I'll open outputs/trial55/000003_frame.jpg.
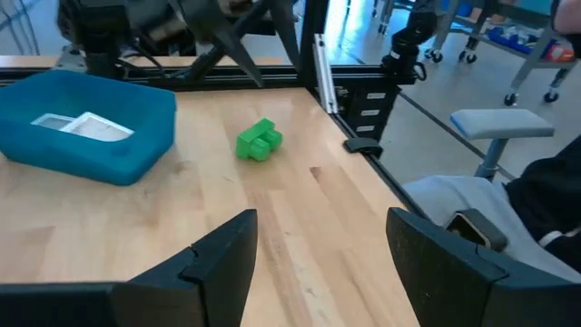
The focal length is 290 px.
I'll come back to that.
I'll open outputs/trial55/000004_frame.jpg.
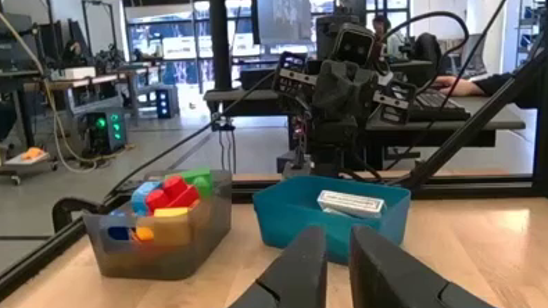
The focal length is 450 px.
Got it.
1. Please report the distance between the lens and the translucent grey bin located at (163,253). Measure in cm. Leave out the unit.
51.7
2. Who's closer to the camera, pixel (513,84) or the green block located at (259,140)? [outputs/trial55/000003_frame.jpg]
green block located at (259,140)
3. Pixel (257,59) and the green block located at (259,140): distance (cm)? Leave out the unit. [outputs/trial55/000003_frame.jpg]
36.0
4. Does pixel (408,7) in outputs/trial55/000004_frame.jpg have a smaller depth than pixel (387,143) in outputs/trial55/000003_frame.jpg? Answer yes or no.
no
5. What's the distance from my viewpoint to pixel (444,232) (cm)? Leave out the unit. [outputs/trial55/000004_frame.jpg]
60.6
